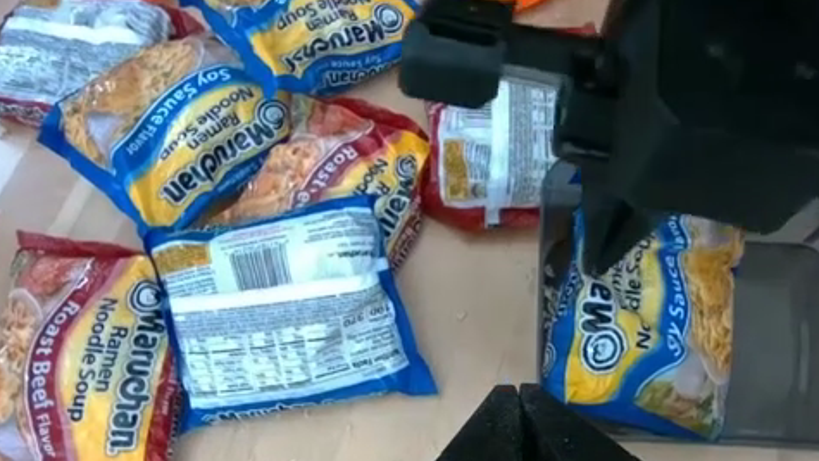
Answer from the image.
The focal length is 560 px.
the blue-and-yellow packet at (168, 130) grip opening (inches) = 4.6
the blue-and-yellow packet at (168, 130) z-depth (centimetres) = 33.5
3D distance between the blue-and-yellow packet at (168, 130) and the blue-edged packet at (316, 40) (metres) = 0.106
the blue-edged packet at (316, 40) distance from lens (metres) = 0.350
